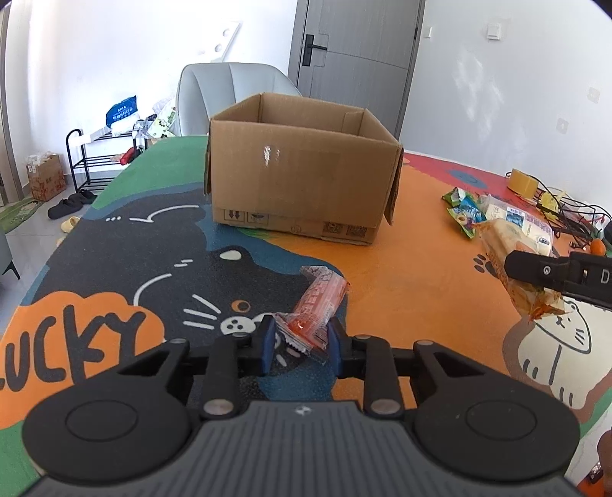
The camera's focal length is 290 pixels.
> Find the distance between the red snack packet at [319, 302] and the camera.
155mm
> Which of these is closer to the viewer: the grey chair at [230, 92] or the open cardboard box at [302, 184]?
The open cardboard box
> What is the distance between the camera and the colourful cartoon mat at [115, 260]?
203mm
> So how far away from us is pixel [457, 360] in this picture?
81mm
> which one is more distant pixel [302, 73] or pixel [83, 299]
Pixel [302, 73]
